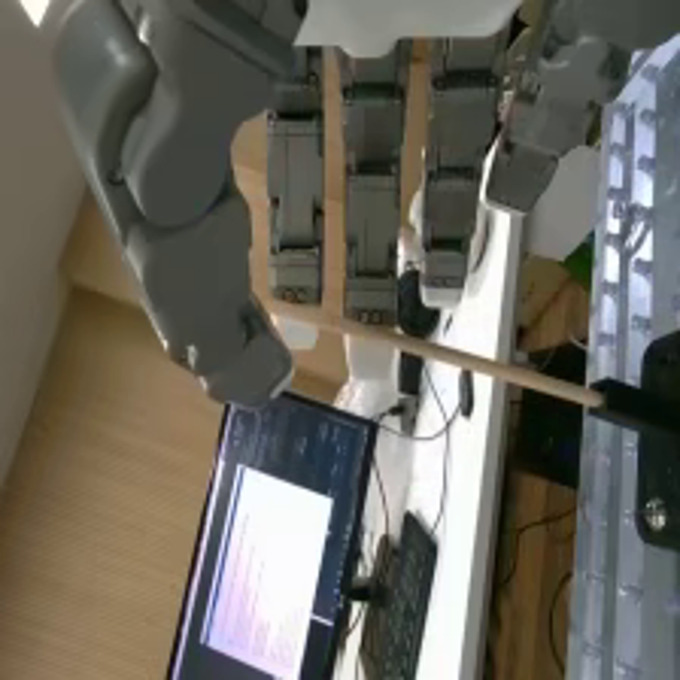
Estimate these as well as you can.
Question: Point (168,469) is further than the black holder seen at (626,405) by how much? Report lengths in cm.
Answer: about 232.7 centimeters

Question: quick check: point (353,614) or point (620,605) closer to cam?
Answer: point (620,605)

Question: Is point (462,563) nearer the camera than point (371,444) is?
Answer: yes

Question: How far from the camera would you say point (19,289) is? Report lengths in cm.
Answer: about 213.5 centimeters

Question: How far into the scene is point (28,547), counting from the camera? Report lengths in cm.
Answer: about 231.5 centimeters

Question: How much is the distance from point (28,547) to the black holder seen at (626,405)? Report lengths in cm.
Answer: about 298.9 centimeters

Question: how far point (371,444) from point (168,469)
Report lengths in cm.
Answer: about 202.3 centimeters

